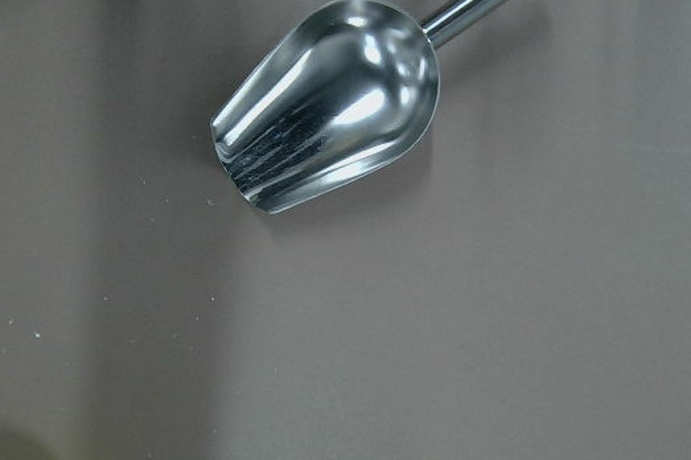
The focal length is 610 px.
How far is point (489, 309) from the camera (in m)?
0.394
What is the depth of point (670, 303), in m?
0.392
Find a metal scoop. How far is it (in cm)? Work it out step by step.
Location: (341, 98)
Edge pixels: (344, 0), (438, 95)
Apparent size = √((438 − 344)² + (95 − 0)²) = 134 px
Actual size ≈ 7.7 cm
Distance = focal length × actual size / apparent size = 610 × 7.7 / 134 = 35.1 cm
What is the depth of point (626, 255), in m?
0.392
